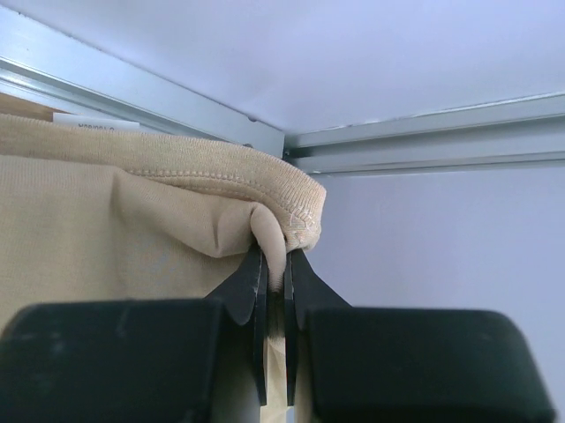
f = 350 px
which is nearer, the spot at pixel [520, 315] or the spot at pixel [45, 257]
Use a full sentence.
Of the spot at pixel [520, 315] and the spot at pixel [45, 257], the lower depth value goes to the spot at pixel [45, 257].
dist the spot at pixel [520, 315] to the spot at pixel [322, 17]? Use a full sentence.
Measured in 3D, the distance from the spot at pixel [520, 315] to the spot at pixel [322, 17] is 17.5 cm.
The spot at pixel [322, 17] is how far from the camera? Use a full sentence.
The camera sees the spot at pixel [322, 17] at a depth of 12.9 cm.
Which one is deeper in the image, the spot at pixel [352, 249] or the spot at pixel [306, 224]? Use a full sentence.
Measured from the camera, the farther of the spot at pixel [306, 224] and the spot at pixel [352, 249] is the spot at pixel [352, 249].
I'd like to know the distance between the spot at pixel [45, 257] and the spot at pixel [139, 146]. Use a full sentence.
Measured in 3D, the distance from the spot at pixel [45, 257] to the spot at pixel [139, 146] is 5.7 cm.
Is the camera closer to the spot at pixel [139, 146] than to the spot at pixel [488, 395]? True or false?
false
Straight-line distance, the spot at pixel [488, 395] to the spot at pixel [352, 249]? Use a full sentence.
Measured point to point, the spot at pixel [488, 395] and the spot at pixel [352, 249] are 21.7 cm apart.
